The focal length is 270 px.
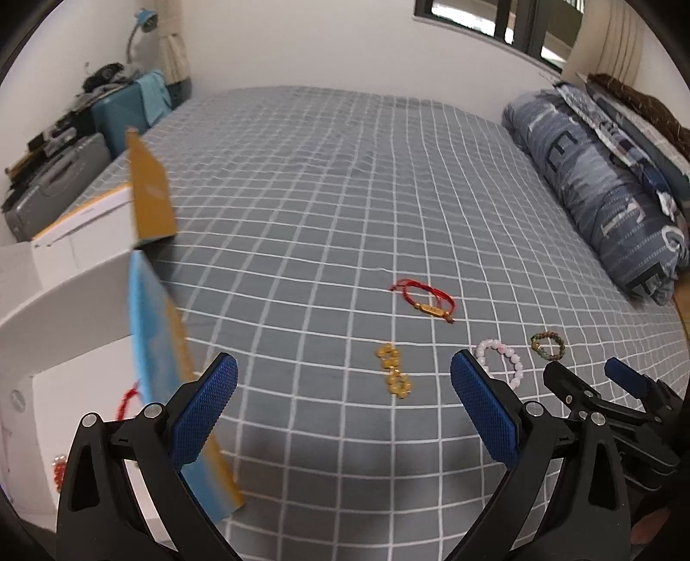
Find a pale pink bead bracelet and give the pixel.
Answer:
[502,362]

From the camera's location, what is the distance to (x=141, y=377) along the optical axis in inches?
4.92

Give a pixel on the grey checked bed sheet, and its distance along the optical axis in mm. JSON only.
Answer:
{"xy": [327, 181], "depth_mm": 510}

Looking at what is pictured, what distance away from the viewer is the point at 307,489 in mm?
186

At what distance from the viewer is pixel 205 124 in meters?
0.697

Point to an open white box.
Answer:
(64,345)

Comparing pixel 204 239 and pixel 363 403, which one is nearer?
pixel 363 403

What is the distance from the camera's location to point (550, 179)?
2.075 feet

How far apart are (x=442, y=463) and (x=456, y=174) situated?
643mm

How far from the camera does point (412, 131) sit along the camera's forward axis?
2.394 ft

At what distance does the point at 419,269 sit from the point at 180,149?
73.2 centimetres

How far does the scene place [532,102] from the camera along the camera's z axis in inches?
25.07

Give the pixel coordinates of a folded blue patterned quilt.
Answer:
(604,194)

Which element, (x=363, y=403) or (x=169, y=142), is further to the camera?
(x=169, y=142)

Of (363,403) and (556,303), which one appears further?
(556,303)

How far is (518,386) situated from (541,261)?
0.295 metres

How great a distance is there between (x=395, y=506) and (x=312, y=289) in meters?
0.265

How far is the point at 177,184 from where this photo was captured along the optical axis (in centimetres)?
48.7

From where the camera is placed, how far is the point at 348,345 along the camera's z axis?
281 millimetres

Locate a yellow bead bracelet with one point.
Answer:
(393, 375)

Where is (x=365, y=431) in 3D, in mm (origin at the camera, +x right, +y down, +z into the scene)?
(22, 142, 225)

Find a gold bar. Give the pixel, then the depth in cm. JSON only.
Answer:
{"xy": [425, 298], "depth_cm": 33.3}

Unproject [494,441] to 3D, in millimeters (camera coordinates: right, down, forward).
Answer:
(50, 52, 65)
